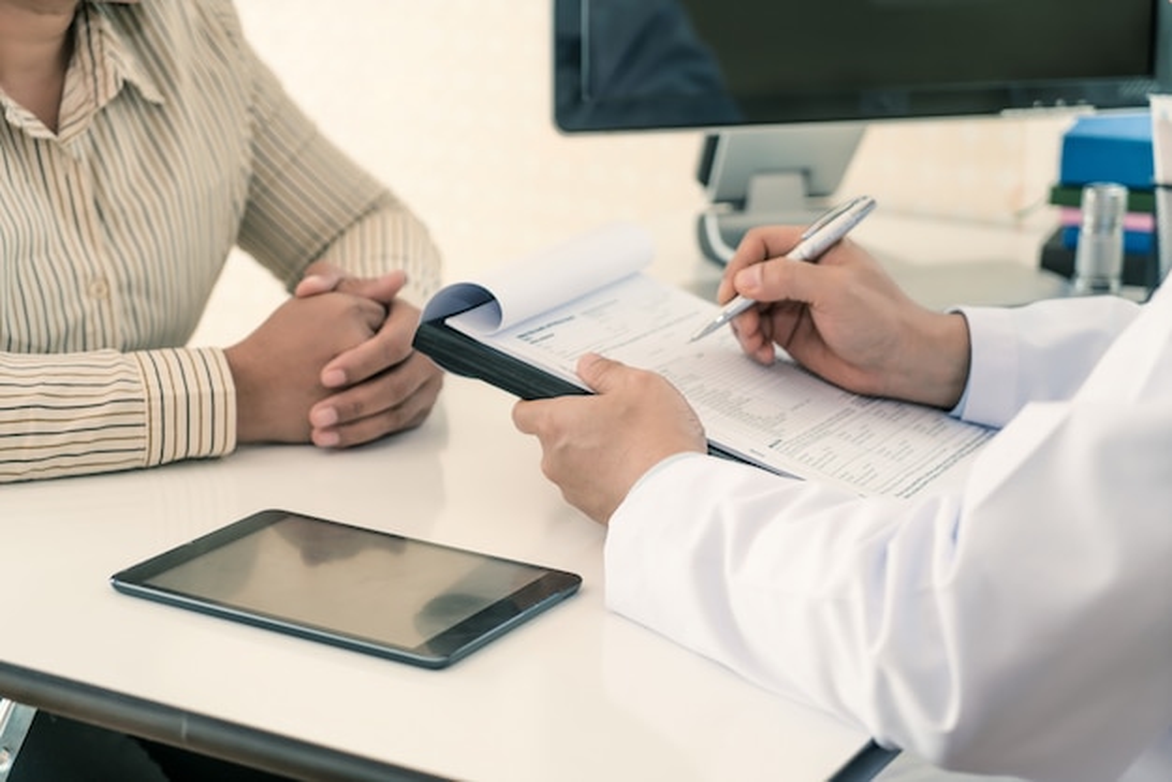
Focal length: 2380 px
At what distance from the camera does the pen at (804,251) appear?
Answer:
116.0 cm
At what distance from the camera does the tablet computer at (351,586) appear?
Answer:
98.4 cm
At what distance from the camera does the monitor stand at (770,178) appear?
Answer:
157.1 cm
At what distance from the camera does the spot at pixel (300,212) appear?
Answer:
144.5 cm
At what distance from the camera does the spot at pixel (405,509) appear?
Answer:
108.7 cm
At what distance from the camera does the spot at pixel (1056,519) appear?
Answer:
86.5 cm
